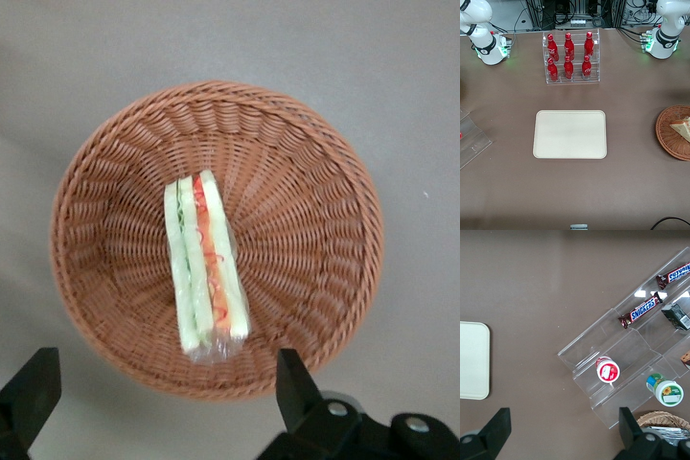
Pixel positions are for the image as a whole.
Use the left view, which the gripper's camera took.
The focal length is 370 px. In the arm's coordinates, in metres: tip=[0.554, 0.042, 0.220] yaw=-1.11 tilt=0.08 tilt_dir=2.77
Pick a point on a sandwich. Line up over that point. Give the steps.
Sandwich: at (205, 268)
Where the gripper would land: (192, 265)
Gap right in the picture ~ 0.010 m
Gap up in the picture ~ -0.002 m
Picture right, in the arm's axes = (cos(yaw), sin(yaw)) = (cos(-1.11), sin(-1.11)) = (0.445, -0.896)
Picture up, in the arm's axes = (-sin(yaw), cos(yaw)) = (0.896, 0.445)
Move = gap right * picture right + gap up * picture up = 0.010 * (0.445, -0.896) + (-0.002) * (0.896, 0.445) = (0.003, -0.010) m
Target = tip + move = (0.554, 0.042) + (0.003, -0.010) = (0.557, 0.032) m
Distance to move = sqrt(0.003**2 + (-0.010)**2) = 0.010 m
Lined up before the move (within 0.02 m)? 0.010 < 0.02, so yes
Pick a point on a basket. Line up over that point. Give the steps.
Basket: at (311, 192)
Where the gripper would land: (192, 265)
Gap right in the picture ~ 0.108 m
Gap up in the picture ~ 0.047 m
Picture right, in the arm's axes = (cos(yaw), sin(yaw)) = (cos(-1.11), sin(-1.11)) = (0.445, -0.896)
Picture up, in the arm's axes = (-sin(yaw), cos(yaw)) = (0.896, 0.445)
Move = gap right * picture right + gap up * picture up = 0.108 * (0.445, -0.896) + 0.047 * (0.896, 0.445) = (0.090, -0.076) m
Target = tip + move = (0.554, 0.042) + (0.090, -0.076) = (0.644, -0.034) m
Distance to move = sqrt(0.090**2 + (-0.076)**2) = 0.118 m
Lined up before the move (within 0.02 m)? 0.118 >= 0.02, so no
